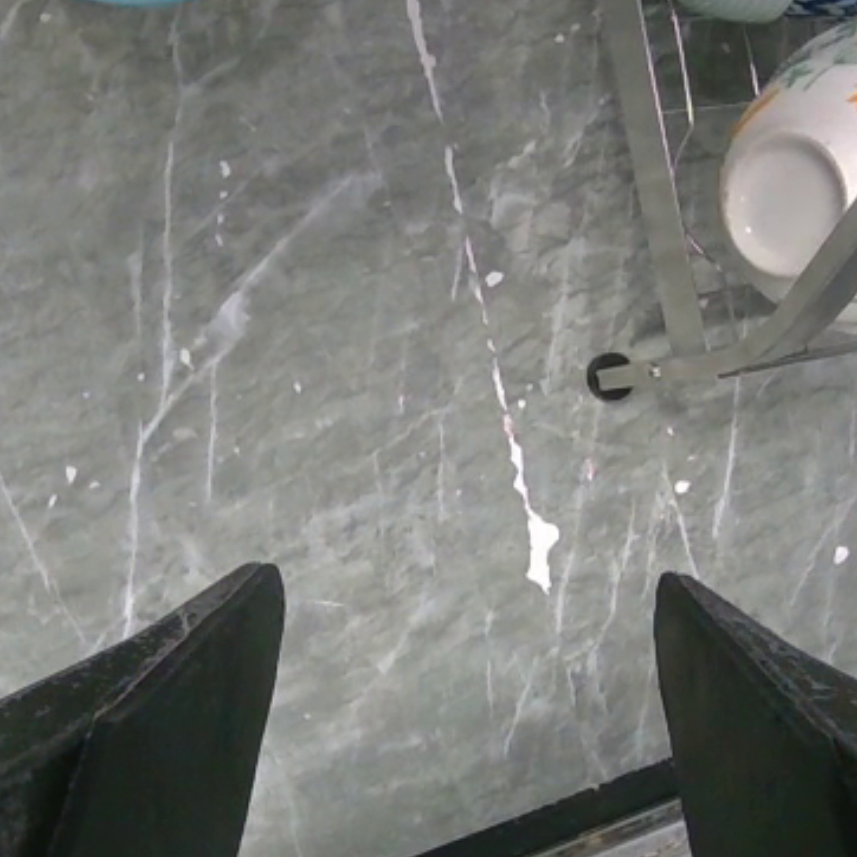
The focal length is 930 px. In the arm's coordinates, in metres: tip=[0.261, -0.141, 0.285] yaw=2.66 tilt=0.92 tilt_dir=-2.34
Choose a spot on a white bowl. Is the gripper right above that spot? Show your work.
White bowl: at (846, 95)
Spot straight below the gripper: (269, 507)
Error right in the picture ≈ 0.178 m
Error up in the picture ≈ 0.148 m
Picture right, in the arm's axes = (cos(yaw), sin(yaw)) = (cos(2.66), sin(2.66)) = (-0.886, 0.463)
Picture up, in the arm's axes = (-sin(yaw), cos(yaw)) = (-0.463, -0.886)
Move = error right · picture right + error up · picture up = 0.178 · (-0.886, 0.463) + 0.148 · (-0.463, -0.886) = (-0.226, -0.049) m
New position = tip + move = (0.261, -0.141) + (-0.226, -0.049) = (0.035, -0.190) m
Distance to move = √((-0.226)² + (-0.049)²) = 0.231 m
Lined up (within 0.02 m)? 0.231 ≥ 0.02, so no
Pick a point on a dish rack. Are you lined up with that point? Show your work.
Dish rack: at (690, 72)
Spot straight below the gripper: (269, 507)
Error right in the picture ≈ 0.208 m
Error up in the picture ≈ 0.218 m
Picture right, in the arm's axes = (cos(yaw), sin(yaw)) = (cos(2.66), sin(2.66)) = (-0.886, 0.463)
Picture up, in the arm's axes = (-sin(yaw), cos(yaw)) = (-0.463, -0.886)
Move = error right · picture right + error up · picture up = 0.208 · (-0.886, 0.463) + 0.218 · (-0.463, -0.886) = (-0.285, -0.097) m
New position = tip + move = (0.261, -0.141) + (-0.285, -0.097) = (-0.024, -0.238) m
Distance to move = √((-0.285)² + (-0.097)²) = 0.301 m
Lined up (within 0.02 m)? 0.301 ≥ 0.02, so no
